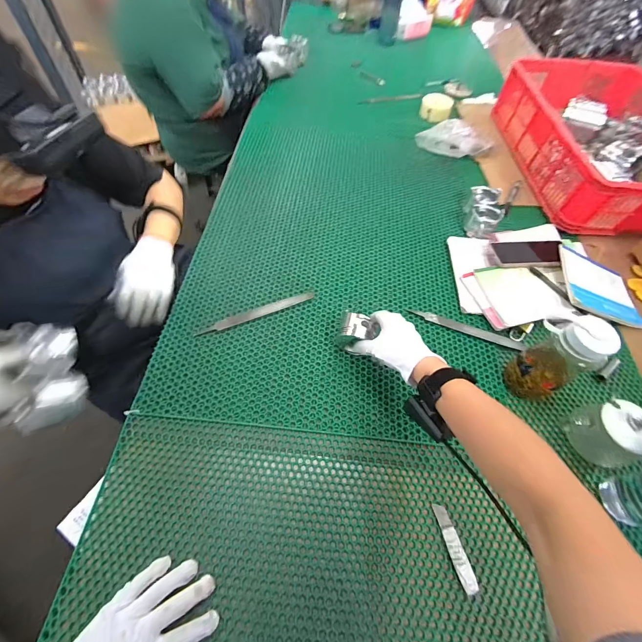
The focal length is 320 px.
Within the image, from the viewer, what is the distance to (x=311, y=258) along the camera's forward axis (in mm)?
714

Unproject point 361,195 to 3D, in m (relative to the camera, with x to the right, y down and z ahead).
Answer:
(0.104, -0.325, 0.828)

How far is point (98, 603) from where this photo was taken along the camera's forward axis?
40.6 cm

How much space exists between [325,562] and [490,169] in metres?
0.992

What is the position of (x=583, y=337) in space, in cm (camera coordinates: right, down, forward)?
(35.8, 2.3, 43.8)

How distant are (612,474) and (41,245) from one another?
0.995 meters

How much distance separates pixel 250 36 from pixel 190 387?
1351 millimetres

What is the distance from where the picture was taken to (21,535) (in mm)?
1142

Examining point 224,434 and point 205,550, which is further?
point 224,434

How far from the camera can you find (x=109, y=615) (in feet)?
1.236

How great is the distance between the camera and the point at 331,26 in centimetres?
146.7

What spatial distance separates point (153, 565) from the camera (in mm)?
419

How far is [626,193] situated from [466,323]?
18.10 inches

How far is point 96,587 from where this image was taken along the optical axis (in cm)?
41.2

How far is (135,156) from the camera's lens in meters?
0.630

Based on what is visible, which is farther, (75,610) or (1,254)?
(1,254)

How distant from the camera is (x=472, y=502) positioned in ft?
1.592

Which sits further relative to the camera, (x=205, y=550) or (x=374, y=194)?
(x=374, y=194)

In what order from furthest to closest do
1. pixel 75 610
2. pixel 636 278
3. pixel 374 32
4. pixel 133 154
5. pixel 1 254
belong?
pixel 374 32
pixel 636 278
pixel 133 154
pixel 1 254
pixel 75 610

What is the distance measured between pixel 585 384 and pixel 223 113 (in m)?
1.235

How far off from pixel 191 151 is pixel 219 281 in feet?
2.689

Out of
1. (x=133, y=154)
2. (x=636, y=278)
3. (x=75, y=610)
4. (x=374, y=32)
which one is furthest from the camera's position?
(x=374, y=32)

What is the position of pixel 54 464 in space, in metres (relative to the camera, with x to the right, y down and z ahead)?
(-1.030, 0.555, 1.241)
